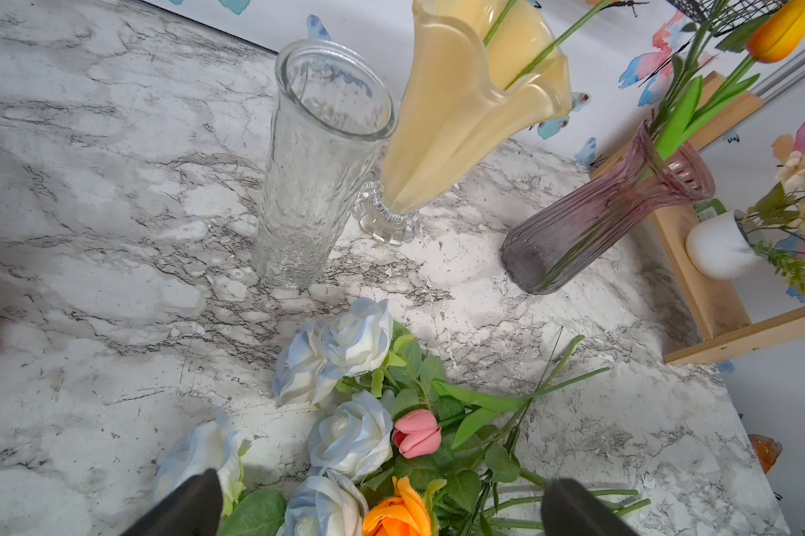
If the photo is trimmed a little at a time from the bottom, which of the pink bud or the orange bloom gets cut off first?
The orange bloom.

Reading the picture upward from its lower edge, which comes last, the orange bloom or the pink bud?
The pink bud.

